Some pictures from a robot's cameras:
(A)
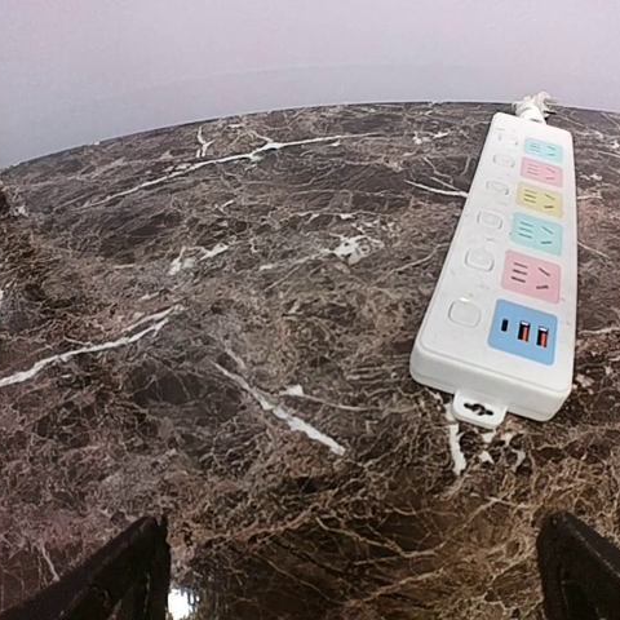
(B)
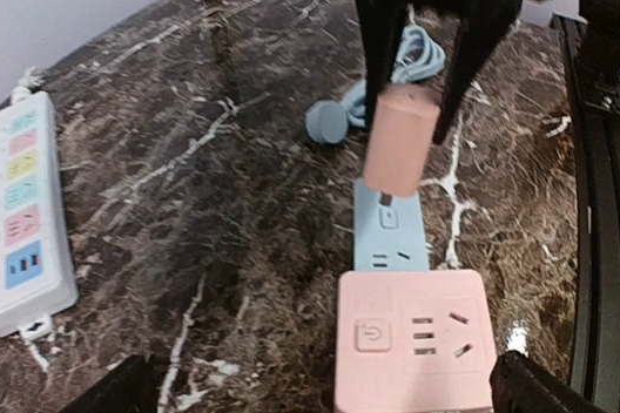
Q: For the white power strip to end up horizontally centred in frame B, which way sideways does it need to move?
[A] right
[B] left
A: A
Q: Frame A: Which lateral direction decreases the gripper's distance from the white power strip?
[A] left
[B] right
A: B
